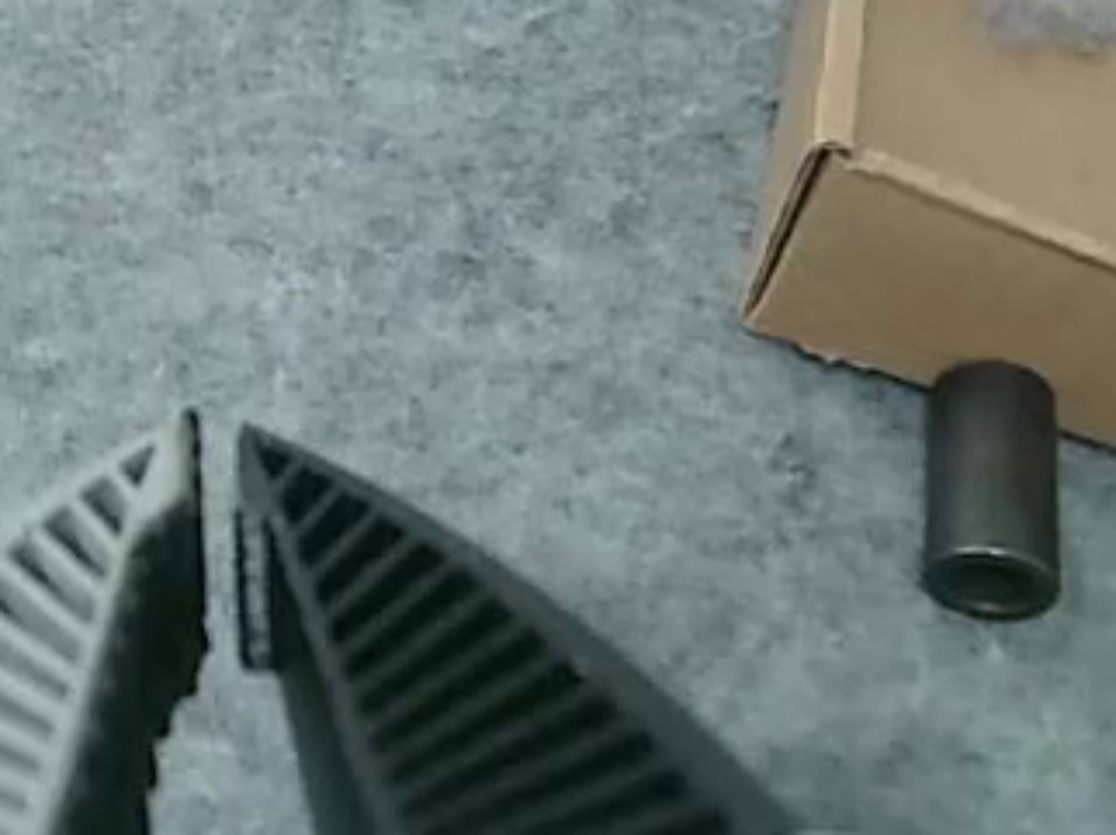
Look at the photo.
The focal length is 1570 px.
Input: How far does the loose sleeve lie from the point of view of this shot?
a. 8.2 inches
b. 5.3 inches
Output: a.
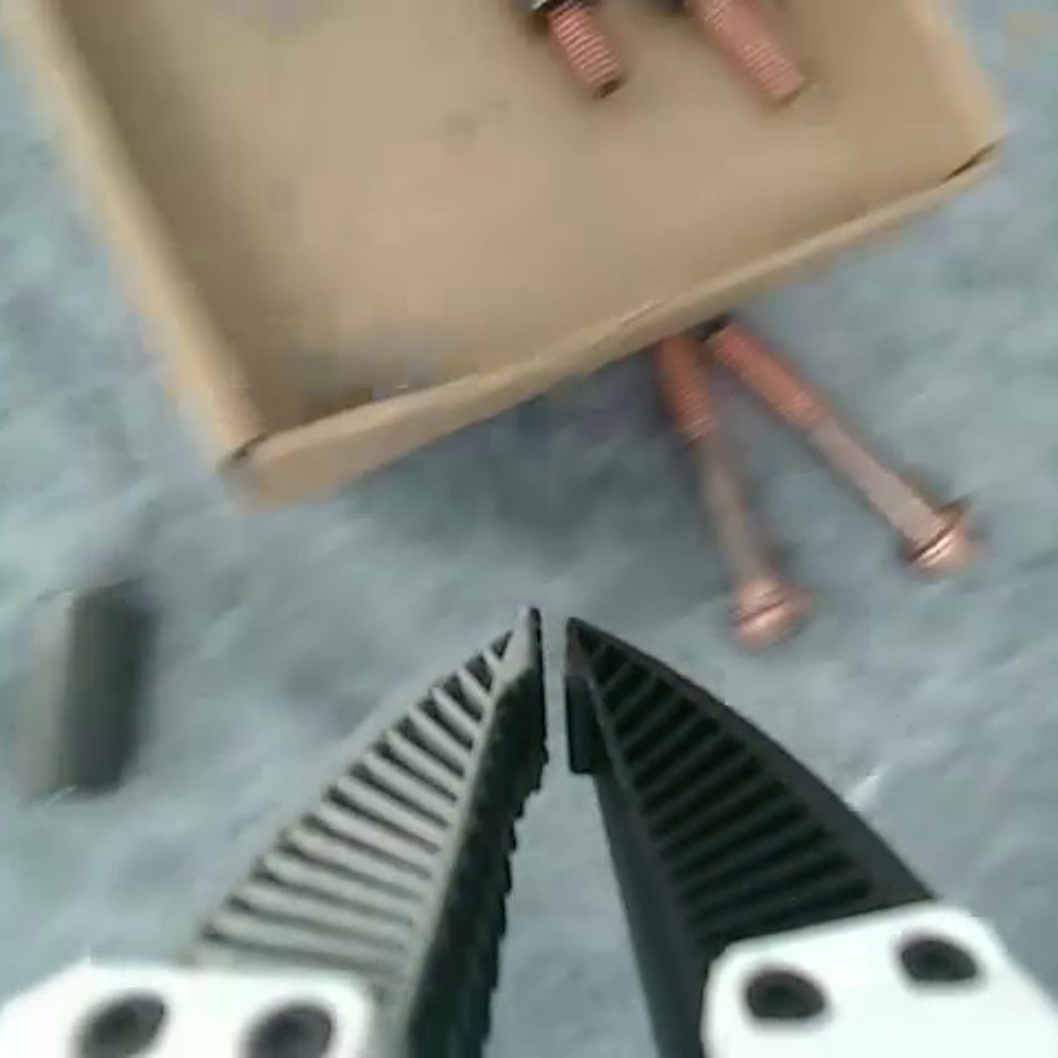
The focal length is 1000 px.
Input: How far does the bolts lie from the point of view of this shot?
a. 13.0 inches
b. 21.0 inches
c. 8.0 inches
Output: c.
